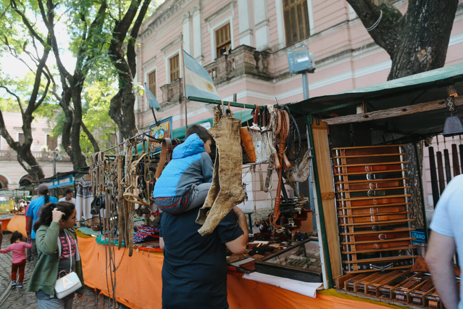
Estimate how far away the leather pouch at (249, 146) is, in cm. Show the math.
Edges: (243, 126), (251, 162)
True size ≈ 29.0 cm
Apparent size = √((251 - 243)² + (162 - 126)²) = 37 px
Focal length ≈ 300 px
Distance = focal length · true size / apparent size = 300 · 29.0 / 37 = 235.1 cm
